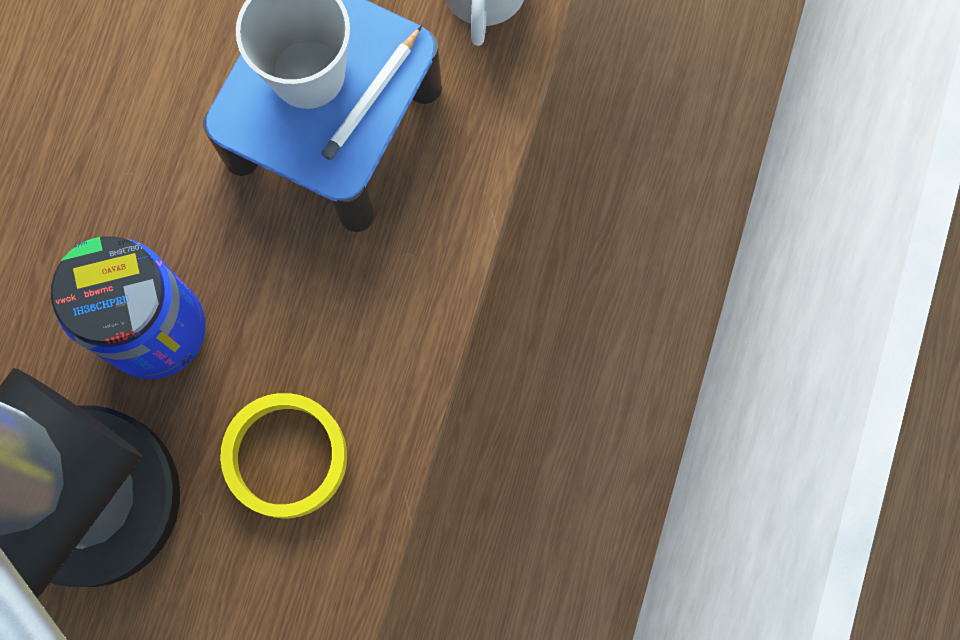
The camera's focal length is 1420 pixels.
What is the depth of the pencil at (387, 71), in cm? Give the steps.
Physical span: about 12.6 cm
Endpoints: (325, 157), (422, 25)
Span in the image = sqrt((422 - 325)^2 + (157 - 25)^2) = 164 px
Depth = focal length * physical span / span in the image = 1420 * 12.6 / 164 = 109.1 cm
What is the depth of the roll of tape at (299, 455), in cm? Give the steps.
Physical span: about 9.5 cm
Endpoints: (221, 455), (346, 455)
Span in the image = 346 - 221 = 125 px
Depth = focal length * physical span / span in the image = 1420 * 9.5 / 125 = 107.9 cm
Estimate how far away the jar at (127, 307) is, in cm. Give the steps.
Physical span: about 7.9 cm
Endpoints: (87, 348), (168, 267)
Span in the image = sqrt((168 - 87)^2 + (348 - 267)^2) = 115 px
Depth = focal length * physical span / span in the image = 1420 * 7.9 / 115 = 97.5 cm
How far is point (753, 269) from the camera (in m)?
1.58
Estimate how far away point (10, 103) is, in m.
1.16
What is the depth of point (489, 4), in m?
1.13
